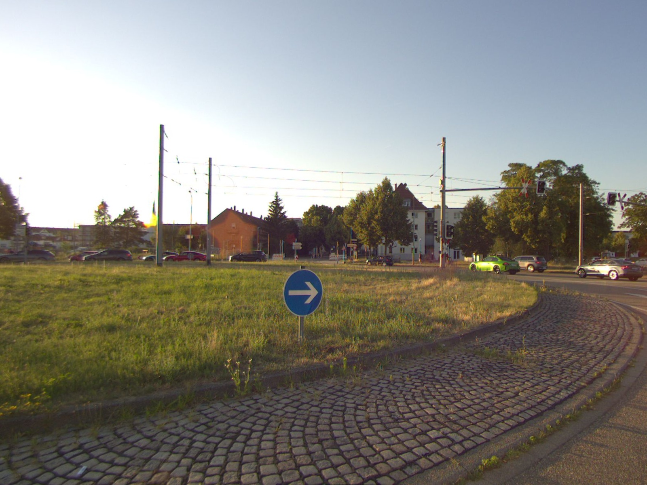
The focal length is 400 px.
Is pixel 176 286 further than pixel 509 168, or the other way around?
pixel 509 168

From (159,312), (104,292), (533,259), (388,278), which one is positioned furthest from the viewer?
(533,259)

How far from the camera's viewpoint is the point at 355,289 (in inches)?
433

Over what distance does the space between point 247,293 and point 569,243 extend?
2565 inches

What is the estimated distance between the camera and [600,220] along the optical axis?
184 feet

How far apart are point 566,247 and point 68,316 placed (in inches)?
2593

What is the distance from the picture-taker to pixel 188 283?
35.6ft

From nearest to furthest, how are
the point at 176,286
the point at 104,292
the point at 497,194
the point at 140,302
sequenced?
the point at 140,302, the point at 104,292, the point at 176,286, the point at 497,194

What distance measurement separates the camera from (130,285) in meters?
10.3

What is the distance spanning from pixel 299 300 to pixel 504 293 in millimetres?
8123

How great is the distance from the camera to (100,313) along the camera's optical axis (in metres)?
6.72

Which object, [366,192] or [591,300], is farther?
[366,192]

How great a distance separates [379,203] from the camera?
2196 inches

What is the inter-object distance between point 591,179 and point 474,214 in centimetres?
1797

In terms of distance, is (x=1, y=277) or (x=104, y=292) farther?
(x=1, y=277)

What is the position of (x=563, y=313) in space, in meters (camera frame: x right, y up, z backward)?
(5.29, -1.50, -8.43)

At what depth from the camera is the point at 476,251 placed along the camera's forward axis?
203 feet

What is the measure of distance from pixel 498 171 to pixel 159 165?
44872 millimetres

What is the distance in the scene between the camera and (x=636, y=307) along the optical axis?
10205 mm

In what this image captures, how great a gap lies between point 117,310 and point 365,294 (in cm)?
509

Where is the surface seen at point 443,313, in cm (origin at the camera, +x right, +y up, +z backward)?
(222, -127, -723)

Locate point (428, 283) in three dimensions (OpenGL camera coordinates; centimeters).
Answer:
(383, -143, -1420)

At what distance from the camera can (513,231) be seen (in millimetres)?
46506
